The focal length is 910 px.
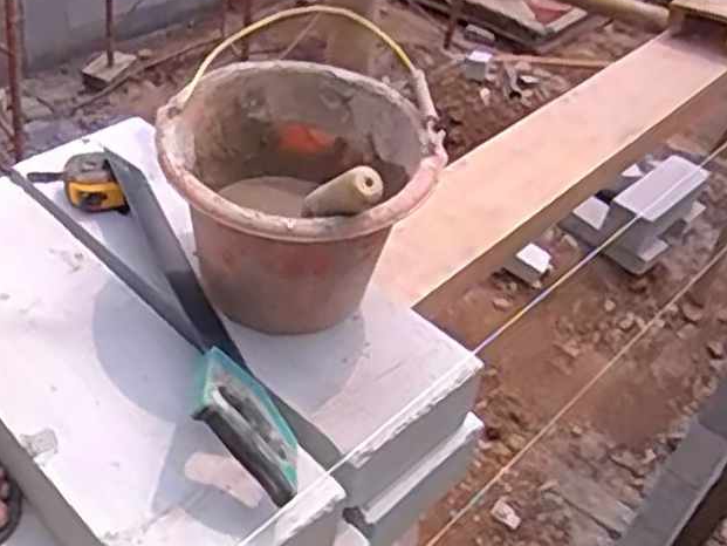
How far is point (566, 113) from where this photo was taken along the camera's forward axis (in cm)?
167.2

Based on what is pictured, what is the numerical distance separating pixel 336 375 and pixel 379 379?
4.4 centimetres

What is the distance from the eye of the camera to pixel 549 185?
4.920ft

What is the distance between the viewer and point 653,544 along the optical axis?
2389mm

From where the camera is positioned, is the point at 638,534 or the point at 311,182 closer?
the point at 311,182

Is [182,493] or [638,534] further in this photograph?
[638,534]

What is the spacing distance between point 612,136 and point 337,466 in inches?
38.62

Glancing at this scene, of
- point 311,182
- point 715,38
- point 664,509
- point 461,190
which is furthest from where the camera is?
point 664,509

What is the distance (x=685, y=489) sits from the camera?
232.9cm

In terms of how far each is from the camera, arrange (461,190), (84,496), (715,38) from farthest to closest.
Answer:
(715,38) > (461,190) > (84,496)

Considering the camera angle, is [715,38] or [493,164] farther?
[715,38]

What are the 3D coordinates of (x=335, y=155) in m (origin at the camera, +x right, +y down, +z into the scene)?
(-0.032, -0.131, 1.006)

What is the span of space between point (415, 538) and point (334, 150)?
75.32 inches

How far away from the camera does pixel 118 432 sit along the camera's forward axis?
0.81m

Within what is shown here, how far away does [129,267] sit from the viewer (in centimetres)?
97.2

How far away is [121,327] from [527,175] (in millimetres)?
818

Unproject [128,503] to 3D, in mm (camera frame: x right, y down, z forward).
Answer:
(-200, 195, 760)

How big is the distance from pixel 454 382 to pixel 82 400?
0.36 meters

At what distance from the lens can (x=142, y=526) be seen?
744 mm

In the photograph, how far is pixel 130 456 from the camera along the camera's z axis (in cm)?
79.4

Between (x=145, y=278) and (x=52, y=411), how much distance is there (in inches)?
7.61

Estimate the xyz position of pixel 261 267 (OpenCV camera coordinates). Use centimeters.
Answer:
(-9.5, -0.5, 83.8)

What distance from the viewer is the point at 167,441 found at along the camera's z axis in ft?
2.65
